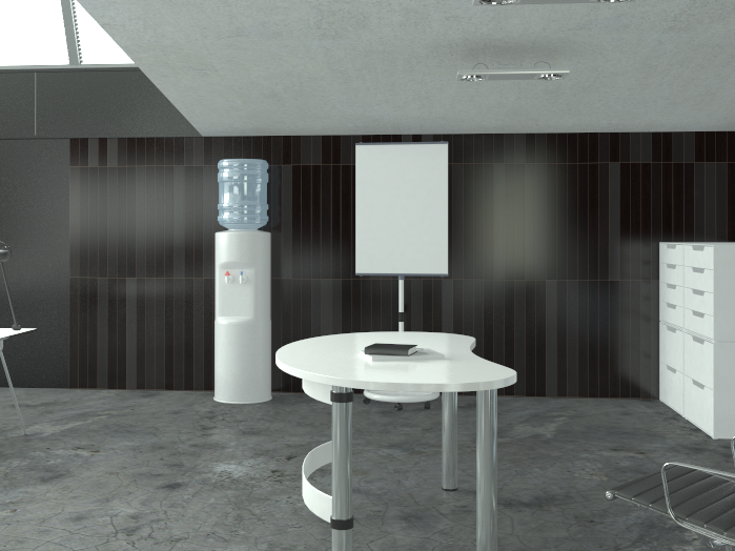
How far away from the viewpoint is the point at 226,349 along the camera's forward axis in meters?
6.75

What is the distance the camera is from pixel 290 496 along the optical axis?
446cm

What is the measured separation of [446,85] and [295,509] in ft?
9.47

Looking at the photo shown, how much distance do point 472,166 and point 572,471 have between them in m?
2.79

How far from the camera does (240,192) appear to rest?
6700mm

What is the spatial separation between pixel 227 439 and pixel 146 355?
74.3 inches

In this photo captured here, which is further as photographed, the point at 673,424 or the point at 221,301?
the point at 221,301

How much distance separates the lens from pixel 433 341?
4362 millimetres

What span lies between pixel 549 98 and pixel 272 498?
10.6ft

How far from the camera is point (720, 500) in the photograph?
10.2 ft

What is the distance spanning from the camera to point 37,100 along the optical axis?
723 centimetres

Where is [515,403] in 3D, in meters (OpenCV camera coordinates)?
(1.07, 0.92, 6.87)

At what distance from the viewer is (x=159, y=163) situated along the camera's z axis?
7185 millimetres

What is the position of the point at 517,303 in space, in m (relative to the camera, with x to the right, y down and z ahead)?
(1.13, 0.21, 7.07)

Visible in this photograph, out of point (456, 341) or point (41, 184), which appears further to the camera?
point (41, 184)

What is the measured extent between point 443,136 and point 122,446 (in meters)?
3.29

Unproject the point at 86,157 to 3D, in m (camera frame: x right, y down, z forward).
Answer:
(-2.21, -0.93, 7.22)

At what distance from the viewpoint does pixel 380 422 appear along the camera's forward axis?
6.17 meters

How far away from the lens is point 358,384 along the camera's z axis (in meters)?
3.23

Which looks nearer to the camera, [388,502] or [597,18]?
[388,502]

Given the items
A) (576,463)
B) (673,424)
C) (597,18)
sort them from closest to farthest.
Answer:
(597,18) < (576,463) < (673,424)

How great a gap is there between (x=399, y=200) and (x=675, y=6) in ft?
8.45

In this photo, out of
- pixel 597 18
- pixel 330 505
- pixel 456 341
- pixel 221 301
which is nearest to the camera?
pixel 330 505
